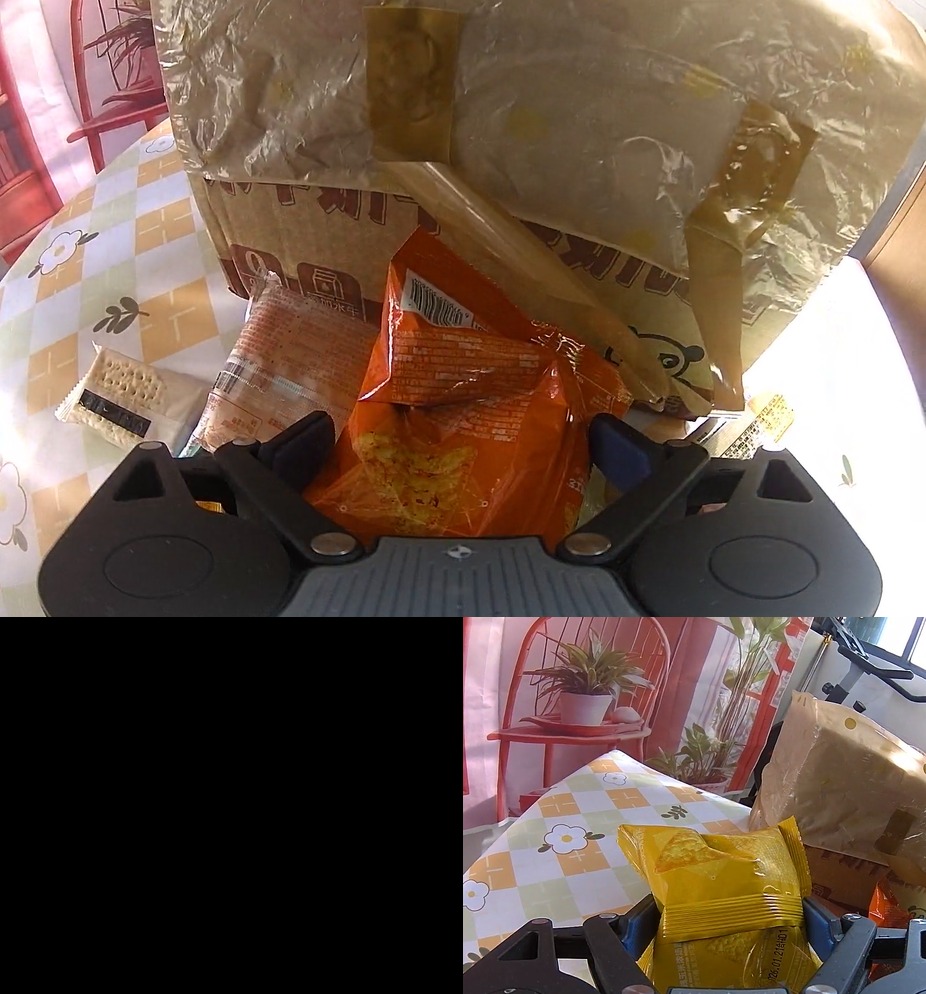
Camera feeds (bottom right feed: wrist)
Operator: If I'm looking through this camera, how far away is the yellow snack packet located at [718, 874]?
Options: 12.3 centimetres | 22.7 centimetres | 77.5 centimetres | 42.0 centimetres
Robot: 12.3 centimetres
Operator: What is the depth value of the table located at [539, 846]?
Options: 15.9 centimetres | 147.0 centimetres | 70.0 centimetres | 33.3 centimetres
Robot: 33.3 centimetres
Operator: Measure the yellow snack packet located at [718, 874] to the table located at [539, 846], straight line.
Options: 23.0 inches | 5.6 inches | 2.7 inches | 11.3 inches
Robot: 11.3 inches
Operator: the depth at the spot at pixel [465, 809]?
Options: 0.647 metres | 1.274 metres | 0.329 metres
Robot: 0.647 metres
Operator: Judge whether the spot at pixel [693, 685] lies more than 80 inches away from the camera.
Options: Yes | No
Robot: No
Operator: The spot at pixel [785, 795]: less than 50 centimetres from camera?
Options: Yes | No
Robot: Yes
